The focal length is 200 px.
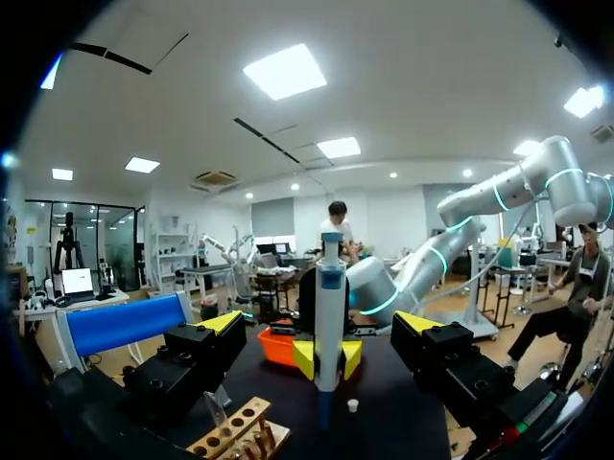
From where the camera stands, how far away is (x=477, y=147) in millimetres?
2461

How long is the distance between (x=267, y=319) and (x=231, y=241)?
3.82 meters

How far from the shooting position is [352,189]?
5.39 meters

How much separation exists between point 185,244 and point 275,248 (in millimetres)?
2614

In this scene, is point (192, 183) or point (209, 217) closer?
point (192, 183)

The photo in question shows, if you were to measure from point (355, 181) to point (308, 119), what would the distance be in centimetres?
273.5

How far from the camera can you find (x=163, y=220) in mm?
3662

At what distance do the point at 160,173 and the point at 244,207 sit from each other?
353.4cm

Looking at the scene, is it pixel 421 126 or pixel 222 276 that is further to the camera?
pixel 222 276

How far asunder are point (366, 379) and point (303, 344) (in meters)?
0.39

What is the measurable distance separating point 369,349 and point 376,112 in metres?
2.46

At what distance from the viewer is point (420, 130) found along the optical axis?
2.38 m

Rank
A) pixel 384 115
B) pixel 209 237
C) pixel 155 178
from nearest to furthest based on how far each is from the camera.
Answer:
pixel 384 115 → pixel 209 237 → pixel 155 178

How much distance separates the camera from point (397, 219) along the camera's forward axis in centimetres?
502.6

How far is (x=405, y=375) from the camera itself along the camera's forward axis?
0.42 m

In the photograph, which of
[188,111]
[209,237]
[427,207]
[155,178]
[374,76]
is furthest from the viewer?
[427,207]

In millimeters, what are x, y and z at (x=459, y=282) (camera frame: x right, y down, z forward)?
(3369, 1009, 3913)

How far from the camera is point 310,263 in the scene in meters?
4.21

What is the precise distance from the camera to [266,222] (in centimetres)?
624.4

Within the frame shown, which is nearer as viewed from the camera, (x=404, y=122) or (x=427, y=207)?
(x=404, y=122)

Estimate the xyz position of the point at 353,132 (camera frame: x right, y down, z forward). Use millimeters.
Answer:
(522, -1529, 2592)

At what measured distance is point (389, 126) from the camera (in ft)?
7.77

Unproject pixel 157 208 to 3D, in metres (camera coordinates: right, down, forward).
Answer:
(-3.612, -0.714, 3.555)
